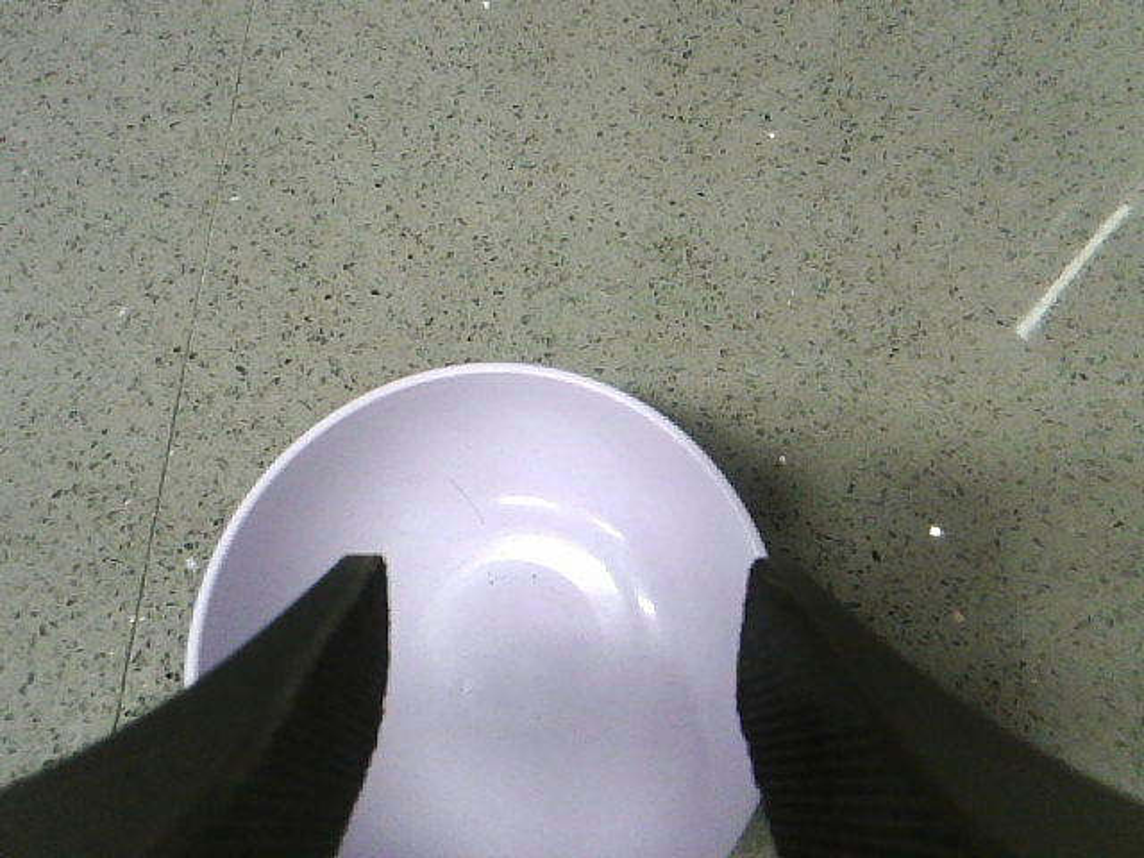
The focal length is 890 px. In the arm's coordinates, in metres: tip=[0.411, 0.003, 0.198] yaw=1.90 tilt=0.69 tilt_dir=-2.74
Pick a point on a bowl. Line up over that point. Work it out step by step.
Bowl: pixel (569, 549)
Going straight down, the gripper lands at: (586, 658)
Gap right in the image ≈ -0.004 m
Gap up in the image ≈ 0.028 m
Image right, in the arm's axes = (cos(yaw), sin(yaw)) = (cos(1.90), sin(1.90)) = (-0.323, 0.946)
Image up, in the arm's axes = (-sin(yaw), cos(yaw)) = (-0.946, -0.323)
Move = gap right × image right + gap up × image up = -0.004 × (-0.323, 0.946) + 0.028 × (-0.946, -0.323) = (-0.025, -0.013) m
Target = tip + move = (0.411, 0.003) + (-0.025, -0.013) = (0.386, -0.010) m
Distance to move = √((-0.025)² + (-0.013)²) = 0.028 m
Lined up to begin with (within 0.02 m)? 0.028 ≥ 0.02, so no
